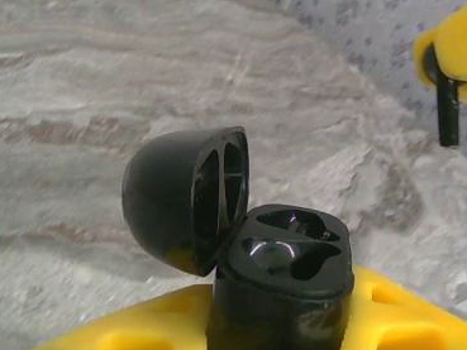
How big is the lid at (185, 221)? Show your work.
True size ≈ 2.0 cm
Endpoints: (185, 132), (185, 271)
Size in the image = 271 - 132 = 139 px
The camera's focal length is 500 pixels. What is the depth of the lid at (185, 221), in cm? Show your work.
Distance from the camera = focal length · true size / size in the image = 500 · 2.0 / 139 = 7.2 cm
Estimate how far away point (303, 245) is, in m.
0.08
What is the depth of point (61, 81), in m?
0.42
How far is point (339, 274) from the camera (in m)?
0.07
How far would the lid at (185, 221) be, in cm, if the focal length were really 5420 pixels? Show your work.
Distance from the camera = focal length · true size / size in the image = 5420 · 2.0 / 139 = 78.0 cm
